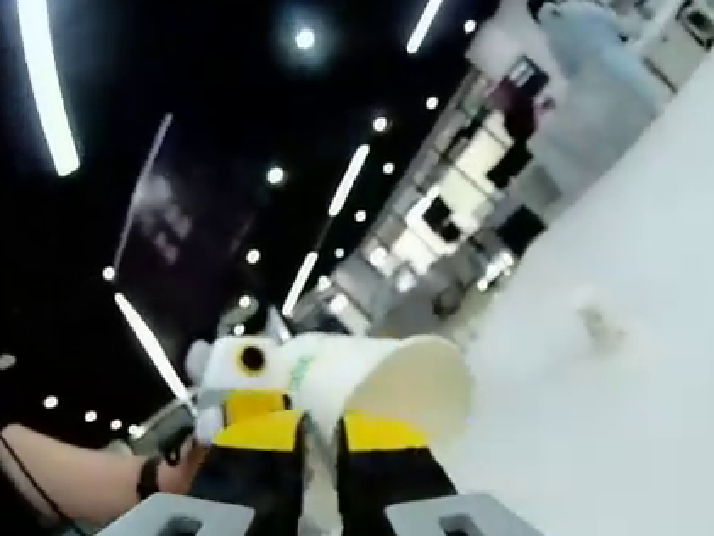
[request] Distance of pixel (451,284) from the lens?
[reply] Seen from the camera, pixel (451,284) lies at a depth of 5.50 meters.
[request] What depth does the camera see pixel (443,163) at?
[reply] The scene depth at pixel (443,163) is 5.68 meters.
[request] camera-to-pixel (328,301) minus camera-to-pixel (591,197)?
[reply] Behind pixel (591,197), at a greater camera distance, sits pixel (328,301), by 5.29 meters.
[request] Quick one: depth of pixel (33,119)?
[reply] Seen from the camera, pixel (33,119) lies at a depth of 1.39 meters.
